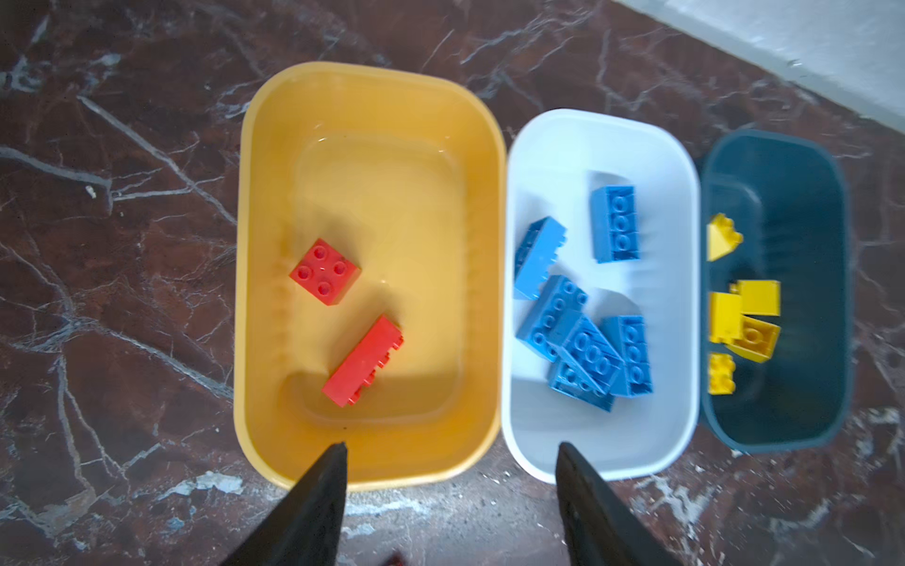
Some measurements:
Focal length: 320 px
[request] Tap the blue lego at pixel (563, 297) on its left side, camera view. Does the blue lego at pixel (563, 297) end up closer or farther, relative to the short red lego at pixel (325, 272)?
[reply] farther
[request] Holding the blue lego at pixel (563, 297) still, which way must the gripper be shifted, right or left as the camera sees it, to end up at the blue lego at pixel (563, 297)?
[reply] right
